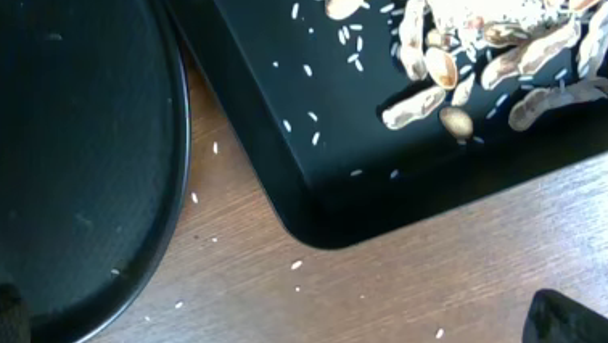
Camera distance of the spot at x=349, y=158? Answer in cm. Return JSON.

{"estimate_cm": 28.5}

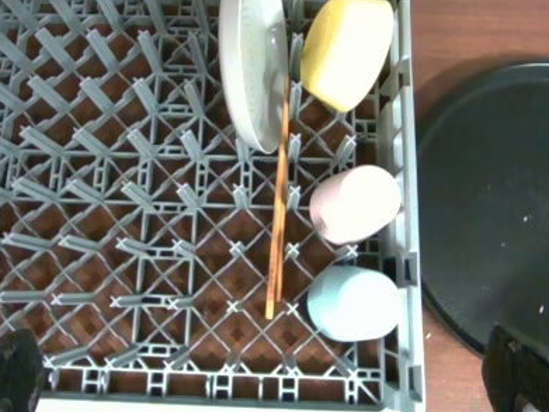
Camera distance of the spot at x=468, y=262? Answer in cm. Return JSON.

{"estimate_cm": 50.3}

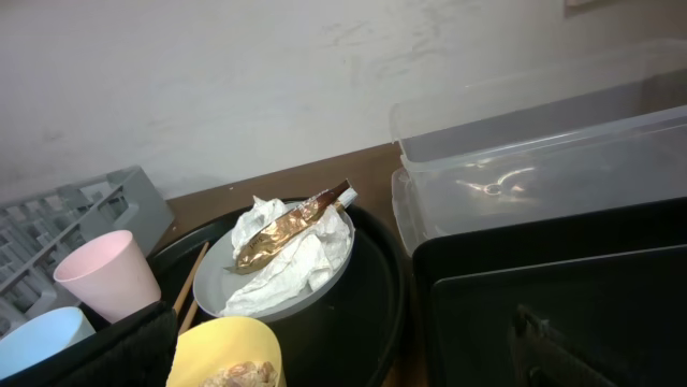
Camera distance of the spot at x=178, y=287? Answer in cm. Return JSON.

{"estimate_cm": 41.4}

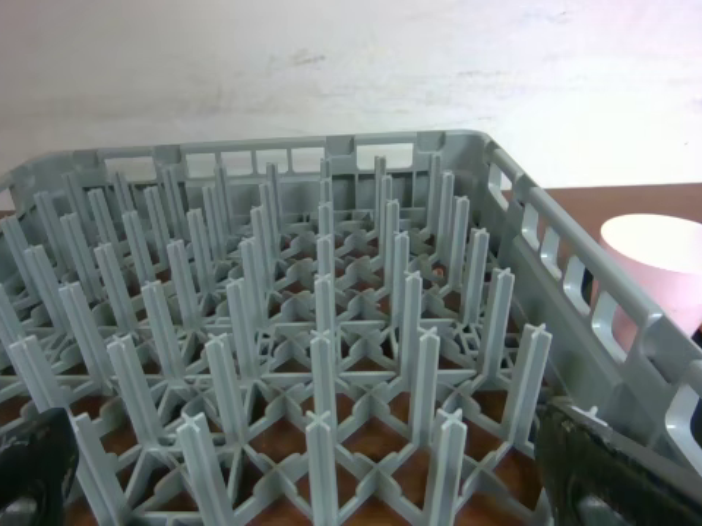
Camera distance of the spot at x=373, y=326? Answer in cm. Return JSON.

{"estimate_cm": 36.5}

